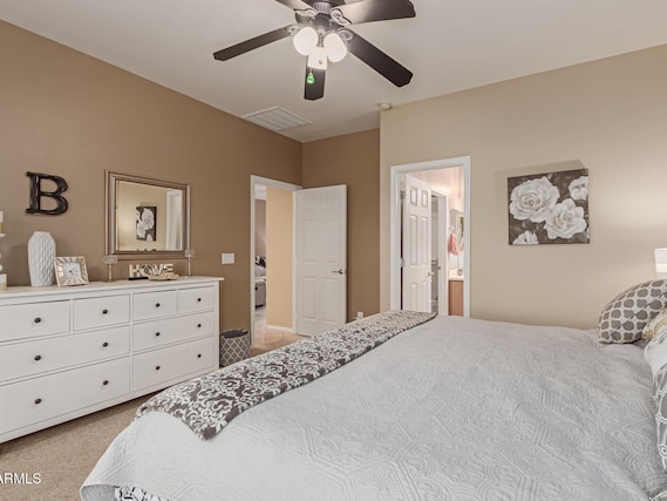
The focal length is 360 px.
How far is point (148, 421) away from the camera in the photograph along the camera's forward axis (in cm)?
109

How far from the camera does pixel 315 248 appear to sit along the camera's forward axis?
489 centimetres

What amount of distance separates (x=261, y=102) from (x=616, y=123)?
3.13 metres

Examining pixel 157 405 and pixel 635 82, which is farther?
pixel 635 82

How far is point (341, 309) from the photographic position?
462cm

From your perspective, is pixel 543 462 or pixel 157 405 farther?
pixel 157 405

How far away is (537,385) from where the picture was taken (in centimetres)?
124

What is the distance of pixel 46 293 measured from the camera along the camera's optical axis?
7.18 feet

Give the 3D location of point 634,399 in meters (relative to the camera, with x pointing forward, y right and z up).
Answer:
(1.08, 0.90, -0.45)

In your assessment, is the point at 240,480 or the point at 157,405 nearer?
the point at 240,480

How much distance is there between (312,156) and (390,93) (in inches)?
70.1

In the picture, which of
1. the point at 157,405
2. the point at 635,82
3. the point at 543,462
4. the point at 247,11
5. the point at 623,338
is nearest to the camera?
the point at 543,462

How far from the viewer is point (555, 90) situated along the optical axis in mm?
3054

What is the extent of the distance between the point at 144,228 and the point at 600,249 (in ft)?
12.6

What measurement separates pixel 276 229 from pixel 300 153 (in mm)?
1171

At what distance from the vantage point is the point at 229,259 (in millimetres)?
4033

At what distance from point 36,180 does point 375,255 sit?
10.9ft

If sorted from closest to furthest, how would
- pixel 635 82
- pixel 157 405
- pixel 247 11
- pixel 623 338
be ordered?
pixel 157 405, pixel 623 338, pixel 247 11, pixel 635 82

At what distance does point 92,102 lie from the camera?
287cm

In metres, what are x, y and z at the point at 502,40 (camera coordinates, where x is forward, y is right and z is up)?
(2.64, 1.23, 1.53)

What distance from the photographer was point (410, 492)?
2.37 ft

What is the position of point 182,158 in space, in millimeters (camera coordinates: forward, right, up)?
(3548, -1488, 899)

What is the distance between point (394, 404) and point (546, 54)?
3.03 m
